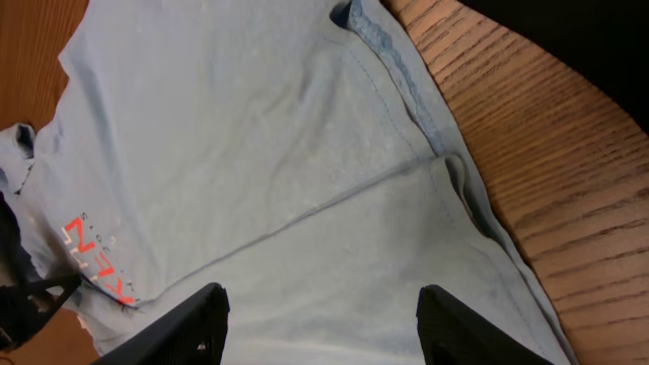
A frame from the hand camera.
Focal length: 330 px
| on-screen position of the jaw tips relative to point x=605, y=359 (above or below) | above |
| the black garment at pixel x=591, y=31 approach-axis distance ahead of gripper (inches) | 2.2 |
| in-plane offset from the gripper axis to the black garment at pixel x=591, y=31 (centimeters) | right 9.5 and up 7.1 |
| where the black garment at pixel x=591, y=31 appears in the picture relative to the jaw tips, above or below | above |
